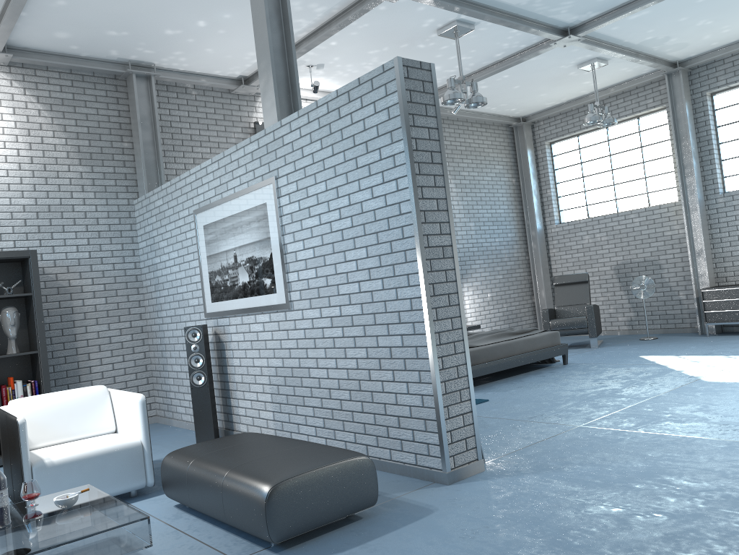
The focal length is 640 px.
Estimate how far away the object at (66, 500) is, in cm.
302.6
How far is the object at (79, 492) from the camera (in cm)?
305.7
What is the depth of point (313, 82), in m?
7.800
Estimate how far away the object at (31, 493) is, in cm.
314.1
